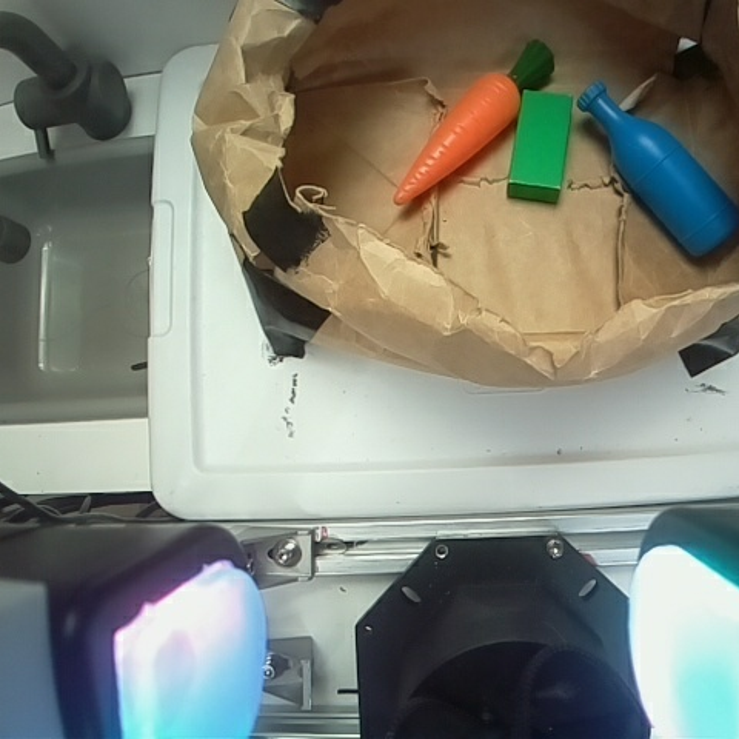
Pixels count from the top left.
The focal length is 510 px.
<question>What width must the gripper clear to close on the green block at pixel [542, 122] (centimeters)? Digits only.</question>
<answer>2.9</answer>
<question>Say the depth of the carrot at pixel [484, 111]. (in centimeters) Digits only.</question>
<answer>27.4</answer>
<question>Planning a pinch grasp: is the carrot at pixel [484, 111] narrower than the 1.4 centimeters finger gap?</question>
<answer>no</answer>
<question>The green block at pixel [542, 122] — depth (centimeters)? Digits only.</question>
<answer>28.0</answer>
